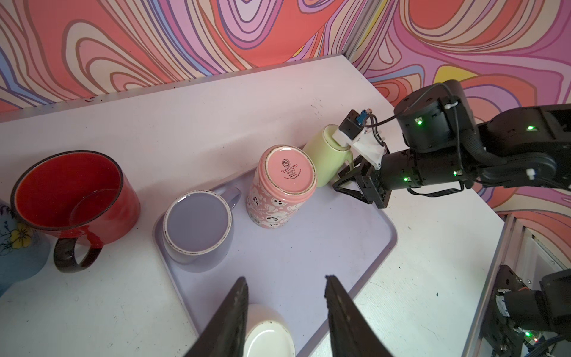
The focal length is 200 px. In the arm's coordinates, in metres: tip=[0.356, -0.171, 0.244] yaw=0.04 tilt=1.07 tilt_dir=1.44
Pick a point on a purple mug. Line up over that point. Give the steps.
Purple mug: pixel (197, 222)
Going straight down, the gripper lands at: (236, 307)
Error right in the picture: about -0.063 m
Error up in the picture: about 0.078 m
Picture right, in the arm's axes = (cos(yaw), sin(yaw)) = (cos(0.04), sin(0.04)) = (0.999, 0.040)
Picture up, in the arm's axes = (-sin(yaw), cos(yaw)) = (-0.040, 0.999)
Move = error right * picture right + error up * picture up = -0.063 * (0.999, 0.040) + 0.078 * (-0.040, 0.999) = (-0.066, 0.075) m
Goal = tip + move = (0.356, -0.171) + (-0.066, 0.075) = (0.290, -0.096) m
Length of the move = sqrt((-0.066)^2 + 0.075^2) = 0.100 m
Lined up already (within 0.02 m)? 0.100 >= 0.02, so no
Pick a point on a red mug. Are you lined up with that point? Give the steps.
Red mug: pixel (74, 198)
Going straight down, the gripper lands at: (236, 307)
Error right in the picture: about -0.227 m
Error up in the picture: about 0.114 m
Picture right, in the arm's axes = (cos(yaw), sin(yaw)) = (cos(0.04), sin(0.04)) = (0.999, 0.040)
Picture up, in the arm's axes = (-sin(yaw), cos(yaw)) = (-0.040, 0.999)
Move = error right * picture right + error up * picture up = -0.227 * (0.999, 0.040) + 0.114 * (-0.040, 0.999) = (-0.231, 0.105) m
Goal = tip + move = (0.356, -0.171) + (-0.231, 0.105) = (0.125, -0.066) m
Length of the move = sqrt((-0.231)^2 + 0.105^2) = 0.254 m
Lined up (within 0.02 m)? 0.254 >= 0.02, so no
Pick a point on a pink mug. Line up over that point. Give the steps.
Pink mug: pixel (284, 184)
Going straight down, the gripper lands at: (236, 307)
Error right in the picture: about 0.034 m
Error up in the picture: about 0.125 m
Picture right, in the arm's axes = (cos(yaw), sin(yaw)) = (cos(0.04), sin(0.04)) = (0.999, 0.040)
Picture up, in the arm's axes = (-sin(yaw), cos(yaw)) = (-0.040, 0.999)
Move = error right * picture right + error up * picture up = 0.034 * (0.999, 0.040) + 0.125 * (-0.040, 0.999) = (0.029, 0.126) m
Goal = tip + move = (0.356, -0.171) + (0.029, 0.126) = (0.385, -0.045) m
Length of the move = sqrt(0.029^2 + 0.126^2) = 0.129 m
Lined up already (within 0.02 m)? 0.129 >= 0.02, so no
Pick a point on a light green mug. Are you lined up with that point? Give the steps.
Light green mug: pixel (328, 155)
Going straight down, the gripper lands at: (236, 307)
Error right in the picture: about 0.120 m
Error up in the picture: about 0.207 m
Picture right, in the arm's axes = (cos(yaw), sin(yaw)) = (cos(0.04), sin(0.04)) = (0.999, 0.040)
Picture up, in the arm's axes = (-sin(yaw), cos(yaw)) = (-0.040, 0.999)
Move = error right * picture right + error up * picture up = 0.120 * (0.999, 0.040) + 0.207 * (-0.040, 0.999) = (0.112, 0.212) m
Goal = tip + move = (0.356, -0.171) + (0.112, 0.212) = (0.468, 0.041) m
Length of the move = sqrt(0.112^2 + 0.212^2) = 0.240 m
Lined up (within 0.02 m)? 0.240 >= 0.02, so no
